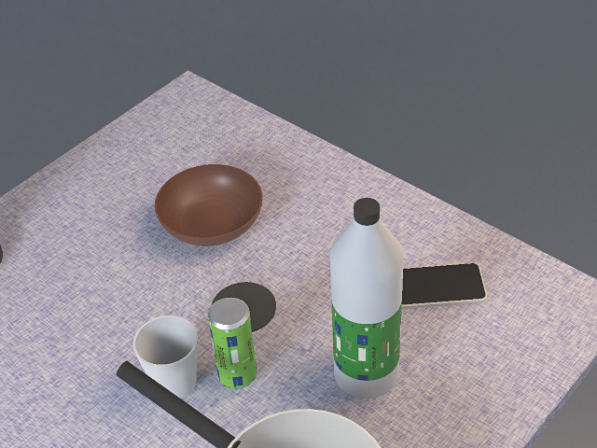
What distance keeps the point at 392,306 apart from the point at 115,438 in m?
0.404

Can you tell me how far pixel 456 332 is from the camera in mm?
1406

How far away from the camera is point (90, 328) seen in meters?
1.443

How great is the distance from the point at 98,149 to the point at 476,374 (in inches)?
30.00

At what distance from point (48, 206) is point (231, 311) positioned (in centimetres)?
49.3

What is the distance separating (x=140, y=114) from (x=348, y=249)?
738 millimetres

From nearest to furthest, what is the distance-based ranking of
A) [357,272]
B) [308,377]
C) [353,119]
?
[357,272] < [308,377] < [353,119]

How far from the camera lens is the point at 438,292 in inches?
57.05

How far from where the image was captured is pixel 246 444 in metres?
1.188

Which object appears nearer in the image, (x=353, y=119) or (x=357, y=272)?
(x=357, y=272)

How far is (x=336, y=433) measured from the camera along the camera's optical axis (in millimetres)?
1205

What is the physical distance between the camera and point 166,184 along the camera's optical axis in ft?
5.182

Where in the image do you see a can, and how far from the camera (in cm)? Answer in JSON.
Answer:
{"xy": [232, 343], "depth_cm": 128.1}

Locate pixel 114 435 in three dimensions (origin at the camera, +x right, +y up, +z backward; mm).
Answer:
(-239, -275, -1313)

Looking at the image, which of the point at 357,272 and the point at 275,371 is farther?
the point at 275,371

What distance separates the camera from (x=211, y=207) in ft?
5.258

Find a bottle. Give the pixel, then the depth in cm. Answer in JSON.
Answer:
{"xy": [367, 303], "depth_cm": 119.9}

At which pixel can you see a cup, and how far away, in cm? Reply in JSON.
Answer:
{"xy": [169, 348], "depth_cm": 136.7}

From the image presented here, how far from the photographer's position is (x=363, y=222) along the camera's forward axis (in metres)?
1.145

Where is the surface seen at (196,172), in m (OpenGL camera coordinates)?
(-0.163, 0.082, -1.607)

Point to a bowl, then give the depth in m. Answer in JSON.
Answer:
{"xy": [209, 204], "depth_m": 1.607}
